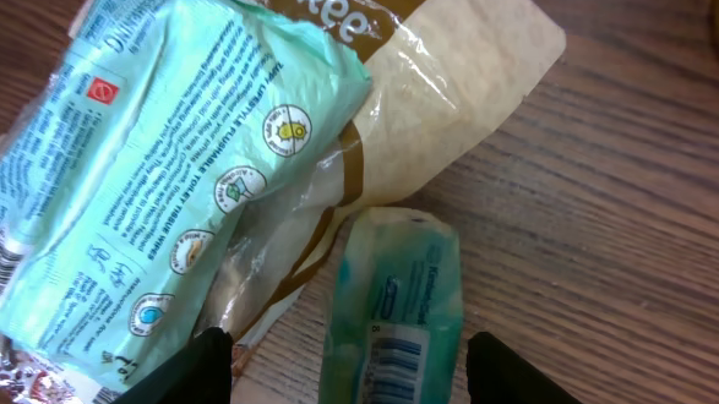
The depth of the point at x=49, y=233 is 101 mm.
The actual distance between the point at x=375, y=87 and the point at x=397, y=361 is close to 79 mm.
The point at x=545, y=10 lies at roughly 136 mm from the camera.
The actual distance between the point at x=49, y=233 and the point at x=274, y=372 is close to 89 mm.
